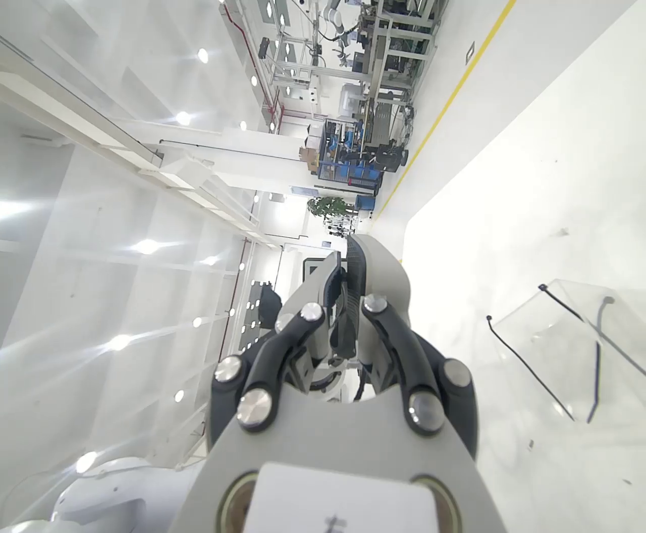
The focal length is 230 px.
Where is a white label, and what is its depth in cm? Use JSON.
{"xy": [335, 497], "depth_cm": 4.4}
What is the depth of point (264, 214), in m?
6.791
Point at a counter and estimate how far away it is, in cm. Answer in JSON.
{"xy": [504, 201], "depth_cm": 30.4}
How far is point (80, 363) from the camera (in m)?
3.490
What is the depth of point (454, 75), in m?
2.184
